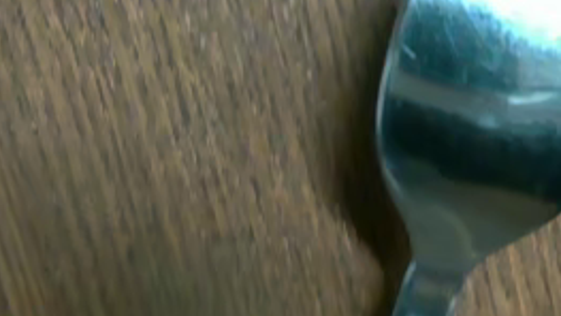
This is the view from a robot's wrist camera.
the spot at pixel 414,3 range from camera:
3.0 in.
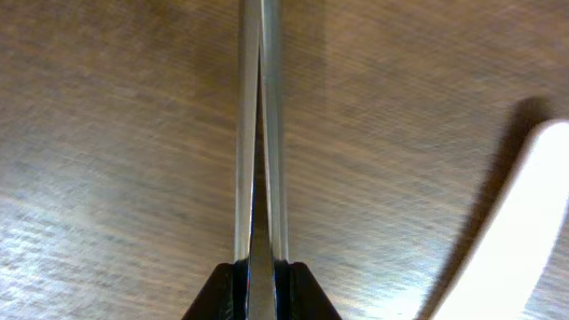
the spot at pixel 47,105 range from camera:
3.5 in.
